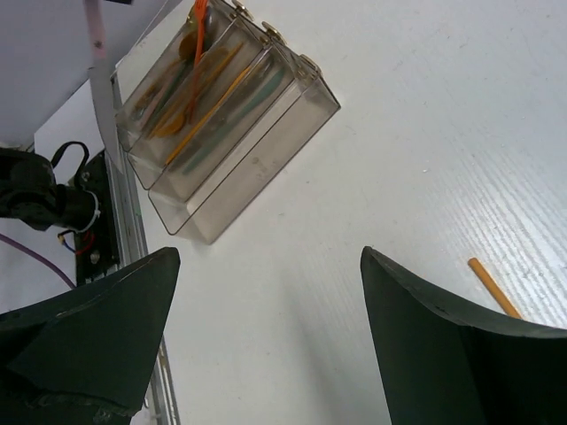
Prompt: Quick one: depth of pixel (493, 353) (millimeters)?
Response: About 57 millimeters.

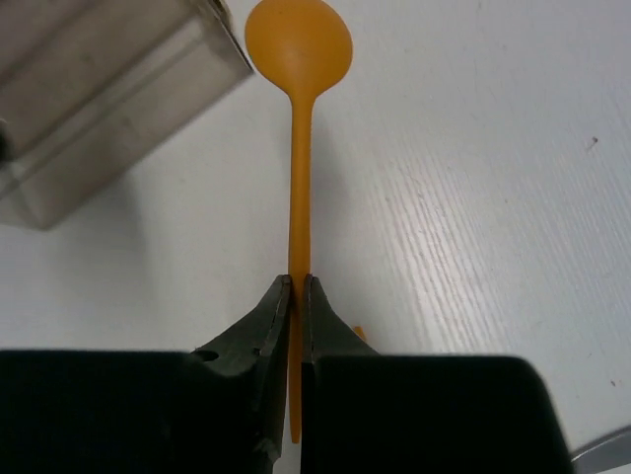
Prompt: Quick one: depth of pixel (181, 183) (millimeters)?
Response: About 304 millimeters.

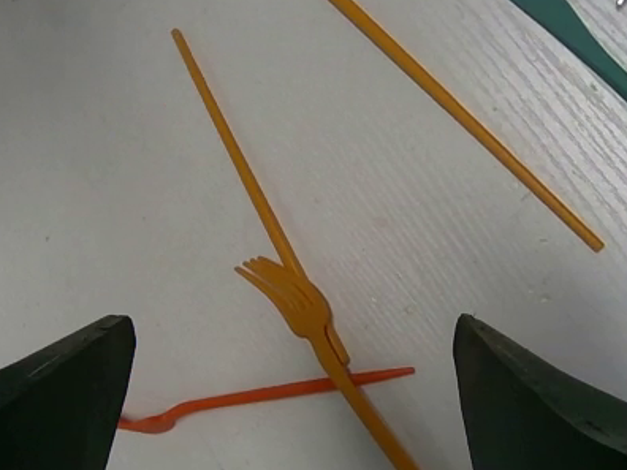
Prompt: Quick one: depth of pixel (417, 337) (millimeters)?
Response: About 267 millimeters.

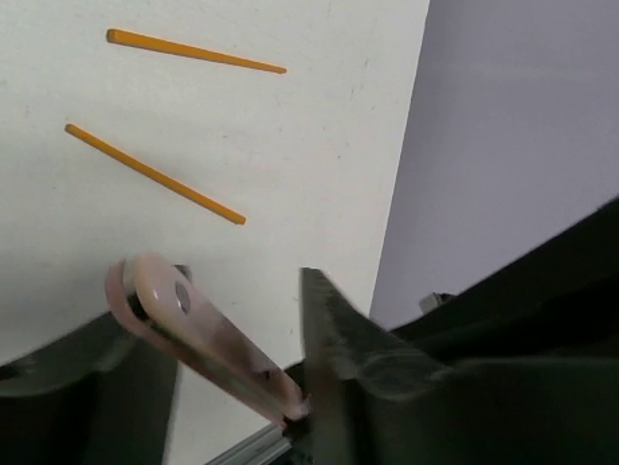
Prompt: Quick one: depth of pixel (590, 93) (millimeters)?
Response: About 699 millimeters.

